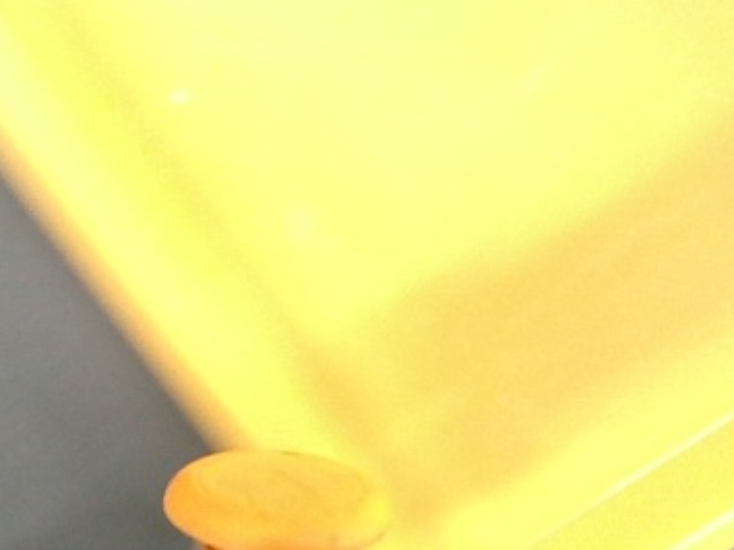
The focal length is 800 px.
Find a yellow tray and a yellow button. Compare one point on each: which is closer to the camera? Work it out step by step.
Yellow tray: pixel (505, 187), depth ≈ 24.8 cm
Yellow button: pixel (280, 517), depth ≈ 12.7 cm
Comparison: 12.7 < 24.8
Closer to the camera: yellow button
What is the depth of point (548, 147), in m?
0.246
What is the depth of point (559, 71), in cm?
23.9
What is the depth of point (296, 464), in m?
0.148
